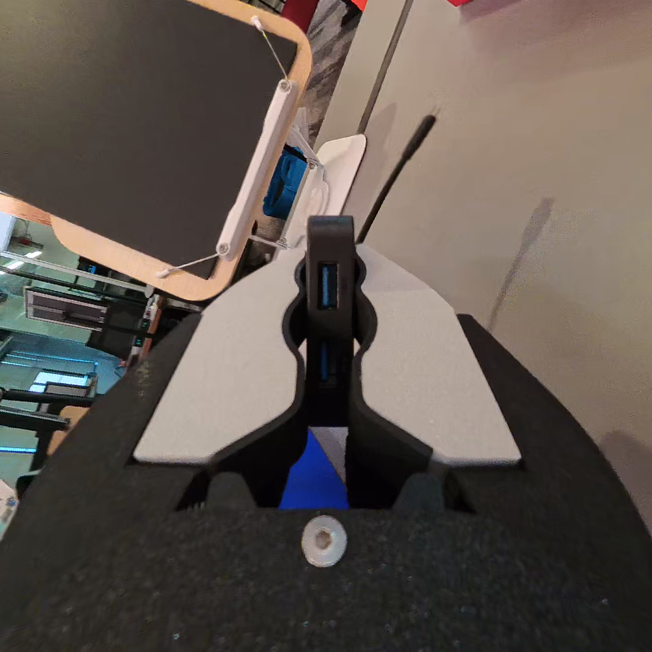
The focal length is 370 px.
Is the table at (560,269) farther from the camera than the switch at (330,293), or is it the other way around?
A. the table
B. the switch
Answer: A.
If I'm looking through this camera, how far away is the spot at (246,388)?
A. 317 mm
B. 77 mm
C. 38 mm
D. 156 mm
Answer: B.
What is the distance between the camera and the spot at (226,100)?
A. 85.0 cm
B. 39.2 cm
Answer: B.
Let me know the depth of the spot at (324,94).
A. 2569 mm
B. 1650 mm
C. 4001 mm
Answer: A.
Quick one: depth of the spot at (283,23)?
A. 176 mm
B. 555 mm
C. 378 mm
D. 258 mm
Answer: C.
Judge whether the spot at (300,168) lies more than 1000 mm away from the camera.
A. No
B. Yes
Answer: B.
